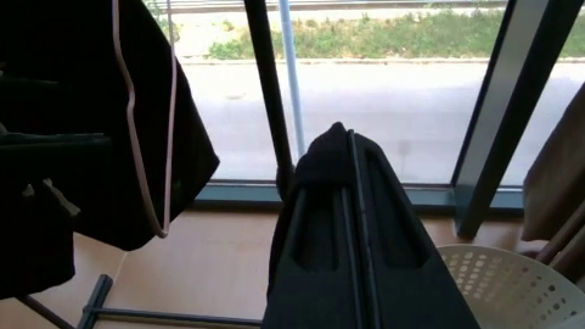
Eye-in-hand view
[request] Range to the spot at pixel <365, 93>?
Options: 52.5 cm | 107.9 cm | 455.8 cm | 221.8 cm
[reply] 107.9 cm
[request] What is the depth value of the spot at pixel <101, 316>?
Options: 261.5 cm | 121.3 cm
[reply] 121.3 cm
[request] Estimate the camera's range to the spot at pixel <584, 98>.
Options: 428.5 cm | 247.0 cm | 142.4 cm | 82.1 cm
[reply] 82.1 cm
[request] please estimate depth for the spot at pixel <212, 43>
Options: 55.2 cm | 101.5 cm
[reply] 101.5 cm
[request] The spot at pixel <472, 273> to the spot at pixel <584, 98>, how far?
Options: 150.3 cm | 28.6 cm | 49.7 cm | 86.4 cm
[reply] 49.7 cm
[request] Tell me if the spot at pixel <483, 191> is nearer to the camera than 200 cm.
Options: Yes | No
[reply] Yes
